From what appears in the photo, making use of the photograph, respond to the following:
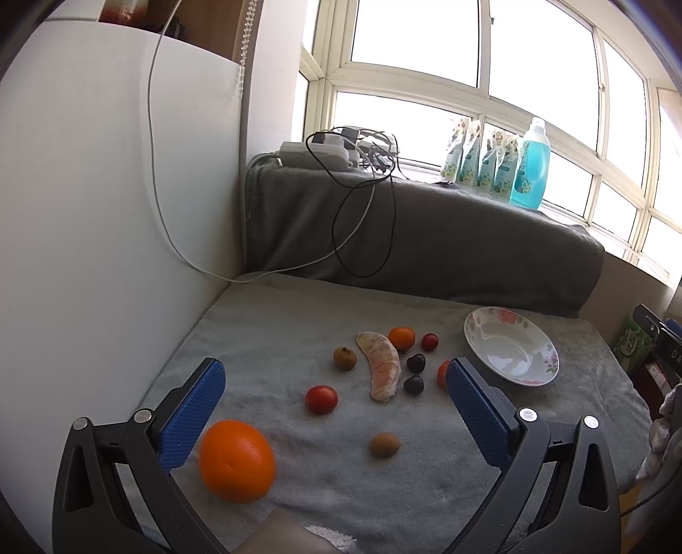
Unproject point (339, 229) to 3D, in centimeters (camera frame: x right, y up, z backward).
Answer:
(0.5, 9.4, -45.3)

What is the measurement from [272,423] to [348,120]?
3.890 ft

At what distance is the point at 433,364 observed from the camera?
1.079ft

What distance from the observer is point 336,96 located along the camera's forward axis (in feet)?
3.148

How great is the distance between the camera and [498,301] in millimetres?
480

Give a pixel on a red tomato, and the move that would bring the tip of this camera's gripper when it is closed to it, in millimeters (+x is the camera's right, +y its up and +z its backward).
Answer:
(321, 399), offset (-15, -83, -120)

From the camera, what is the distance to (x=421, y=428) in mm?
242

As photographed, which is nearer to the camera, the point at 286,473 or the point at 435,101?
the point at 286,473

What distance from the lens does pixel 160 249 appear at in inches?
10.13

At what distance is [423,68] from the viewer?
828 millimetres

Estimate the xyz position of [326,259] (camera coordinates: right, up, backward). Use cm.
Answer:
(-1.8, 4.6, -48.7)

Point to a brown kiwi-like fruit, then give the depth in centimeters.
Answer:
(385, 444), 21.1 centimeters

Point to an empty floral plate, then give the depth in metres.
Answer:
(512, 353), 0.347 metres

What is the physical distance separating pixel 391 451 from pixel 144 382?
0.285 metres

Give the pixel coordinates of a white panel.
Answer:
(85, 213)

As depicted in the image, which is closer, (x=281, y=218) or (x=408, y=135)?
(x=281, y=218)

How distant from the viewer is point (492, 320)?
39.2 centimetres

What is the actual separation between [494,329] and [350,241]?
11.73 inches

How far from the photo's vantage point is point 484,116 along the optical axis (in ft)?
2.885

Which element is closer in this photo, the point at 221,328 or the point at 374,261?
the point at 221,328

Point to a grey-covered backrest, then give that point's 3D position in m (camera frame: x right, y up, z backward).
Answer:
[426, 239], at (0.160, 0.079, -0.442)

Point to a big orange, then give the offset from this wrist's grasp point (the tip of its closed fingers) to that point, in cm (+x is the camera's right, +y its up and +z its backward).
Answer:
[237,460], offset (-7.2, -9.4, -1.9)

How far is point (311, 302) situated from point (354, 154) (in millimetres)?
292
